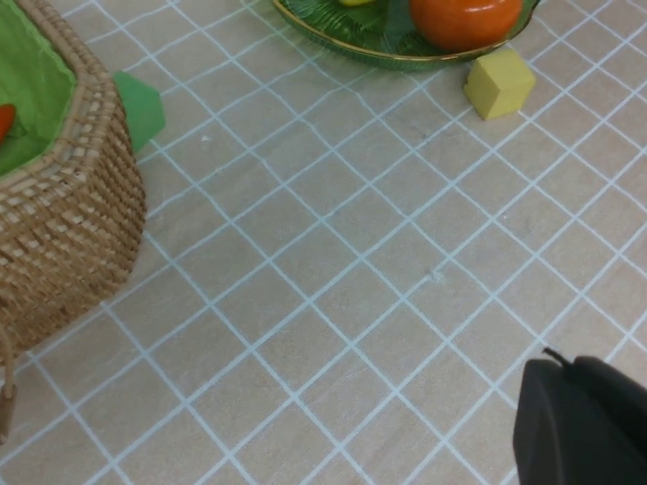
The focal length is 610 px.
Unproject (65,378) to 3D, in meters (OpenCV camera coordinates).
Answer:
(-0.152, 0.080, 0.358)

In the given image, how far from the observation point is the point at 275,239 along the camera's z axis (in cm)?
42.3

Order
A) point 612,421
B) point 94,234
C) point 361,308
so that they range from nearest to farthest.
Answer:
point 612,421
point 94,234
point 361,308

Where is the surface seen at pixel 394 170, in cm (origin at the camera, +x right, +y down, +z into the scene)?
(5.4, -5.6, 46.6)

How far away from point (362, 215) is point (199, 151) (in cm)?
13.1

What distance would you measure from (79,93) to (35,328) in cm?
13.9

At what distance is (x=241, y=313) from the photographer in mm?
392

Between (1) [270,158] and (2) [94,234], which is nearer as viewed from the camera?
(2) [94,234]

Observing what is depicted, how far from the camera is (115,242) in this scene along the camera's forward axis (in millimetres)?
350

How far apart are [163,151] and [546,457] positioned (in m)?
0.401

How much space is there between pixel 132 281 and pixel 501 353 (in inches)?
9.62

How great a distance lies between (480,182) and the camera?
0.469 meters

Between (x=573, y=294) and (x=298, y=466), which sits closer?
(x=298, y=466)

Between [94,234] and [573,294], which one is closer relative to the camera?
[94,234]

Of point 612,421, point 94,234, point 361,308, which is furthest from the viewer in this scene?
point 361,308

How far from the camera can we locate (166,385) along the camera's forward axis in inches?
14.28

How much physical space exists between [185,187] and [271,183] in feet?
0.203

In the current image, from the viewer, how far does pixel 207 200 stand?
17.10 inches

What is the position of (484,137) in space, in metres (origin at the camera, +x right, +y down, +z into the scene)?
(0.130, -0.085, 0.493)

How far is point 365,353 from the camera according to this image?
0.387m

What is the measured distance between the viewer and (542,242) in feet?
1.462

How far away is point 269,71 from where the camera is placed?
506mm

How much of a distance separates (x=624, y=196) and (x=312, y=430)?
30.6 cm
